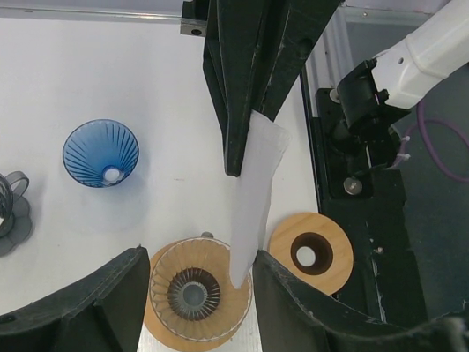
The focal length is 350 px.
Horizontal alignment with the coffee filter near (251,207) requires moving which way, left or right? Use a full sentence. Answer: The coffee filter near (251,207) lies to the gripper's right.
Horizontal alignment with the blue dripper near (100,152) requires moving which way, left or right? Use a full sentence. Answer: The blue dripper near (100,152) lies to the gripper's left.
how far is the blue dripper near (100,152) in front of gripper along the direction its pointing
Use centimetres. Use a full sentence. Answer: The forward offset of the blue dripper near (100,152) from the gripper's fingertips along the approach axis is 28.7 cm.
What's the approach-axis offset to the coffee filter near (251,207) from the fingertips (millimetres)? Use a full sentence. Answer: The axial distance from the jaws to the coffee filter near (251,207) is 34 mm.
